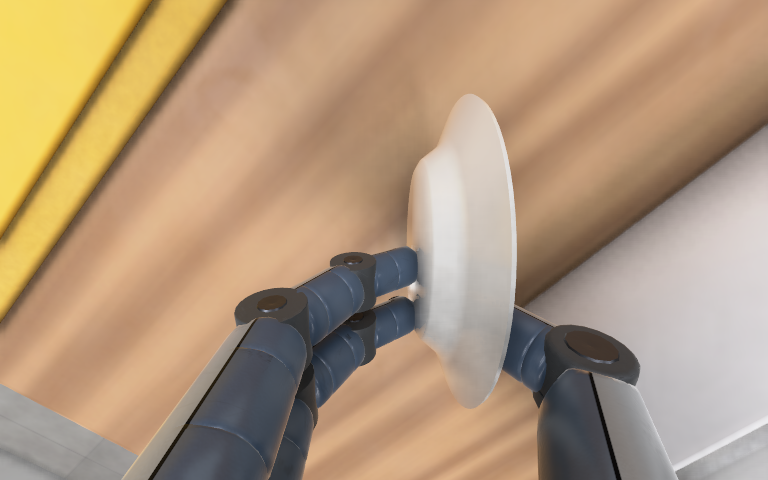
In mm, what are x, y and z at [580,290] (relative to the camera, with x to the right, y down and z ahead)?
(119, 30, 179)

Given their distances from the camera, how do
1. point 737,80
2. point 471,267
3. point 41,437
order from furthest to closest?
point 41,437, point 737,80, point 471,267

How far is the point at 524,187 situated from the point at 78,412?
0.369 m

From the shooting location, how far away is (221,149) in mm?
168

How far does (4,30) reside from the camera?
5.33 inches

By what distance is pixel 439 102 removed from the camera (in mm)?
162

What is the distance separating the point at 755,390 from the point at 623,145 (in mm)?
128

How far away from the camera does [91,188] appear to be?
0.169m

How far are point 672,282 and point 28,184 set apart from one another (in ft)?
1.103

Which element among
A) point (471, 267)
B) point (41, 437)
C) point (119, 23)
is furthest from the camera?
point (41, 437)

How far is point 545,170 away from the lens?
176 millimetres

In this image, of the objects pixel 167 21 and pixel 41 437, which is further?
pixel 41 437

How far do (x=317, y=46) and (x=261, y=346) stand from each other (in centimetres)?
15.2

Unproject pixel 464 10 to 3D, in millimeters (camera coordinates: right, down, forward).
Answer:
(40, -114, 148)

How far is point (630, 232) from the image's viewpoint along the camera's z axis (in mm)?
182

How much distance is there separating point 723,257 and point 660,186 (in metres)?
0.062

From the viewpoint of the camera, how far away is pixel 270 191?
177 millimetres

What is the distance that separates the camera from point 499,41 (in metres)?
0.153

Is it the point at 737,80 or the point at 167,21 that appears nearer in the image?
the point at 167,21

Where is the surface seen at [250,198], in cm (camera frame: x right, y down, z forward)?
(-8.0, -2.5, 17.8)

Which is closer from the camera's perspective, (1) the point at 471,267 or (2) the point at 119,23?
(1) the point at 471,267

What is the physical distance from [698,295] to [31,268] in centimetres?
36.2

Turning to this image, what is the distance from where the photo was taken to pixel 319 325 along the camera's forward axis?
7.9 centimetres
